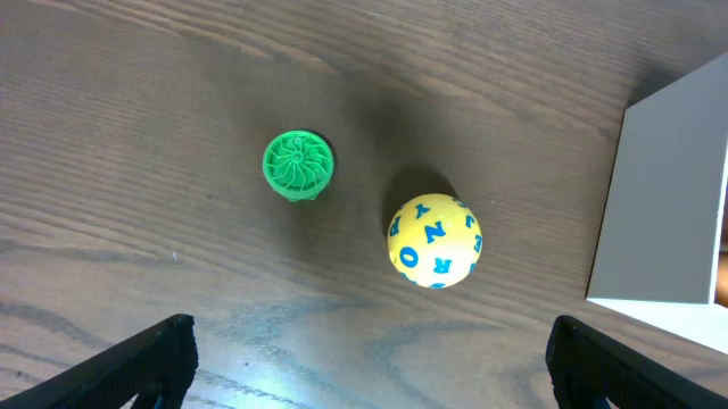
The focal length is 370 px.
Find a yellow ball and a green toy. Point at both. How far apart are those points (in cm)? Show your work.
Yellow ball: at (433, 234), depth ≈ 23.5 cm
Green toy: at (297, 157), depth ≈ 27.3 cm
Offset in the image plane ≈ 10.8 cm
Depth offset = 27.3 − 23.5 = 3.8 cm
Distance = √(offset in the image plane² + depth offset²) = √(10.8² + 3.8²) = 11.4 cm
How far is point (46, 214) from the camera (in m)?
0.266
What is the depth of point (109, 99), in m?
0.289
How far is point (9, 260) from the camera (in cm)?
25.7
